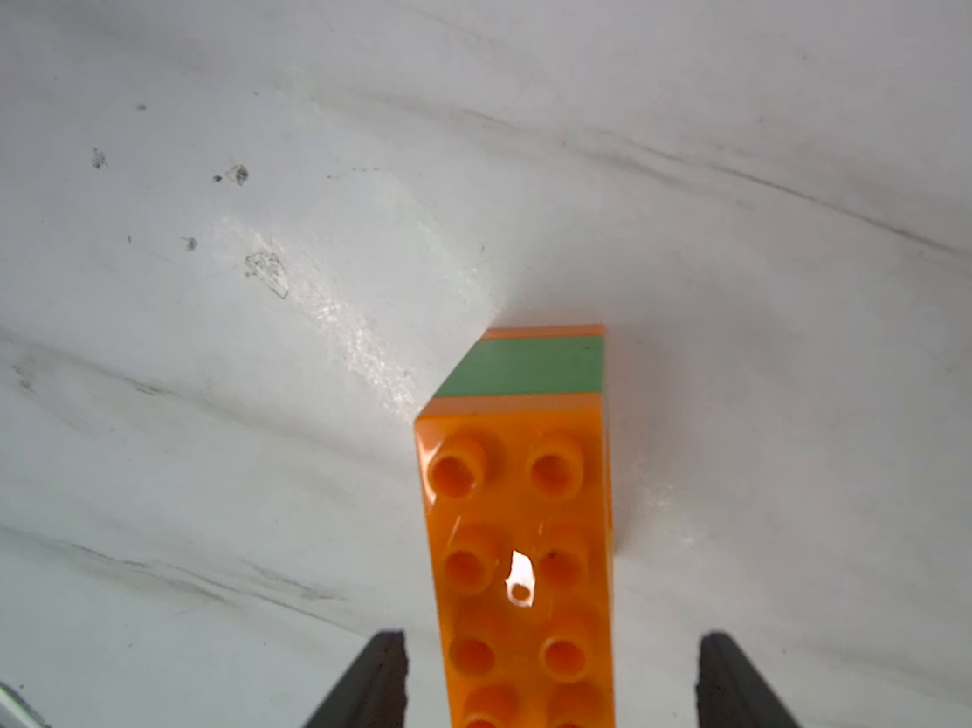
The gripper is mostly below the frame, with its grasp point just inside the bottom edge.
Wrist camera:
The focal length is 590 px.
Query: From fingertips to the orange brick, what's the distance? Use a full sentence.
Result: Measured at the fingertips, my distance to the orange brick is 0.9 inches.
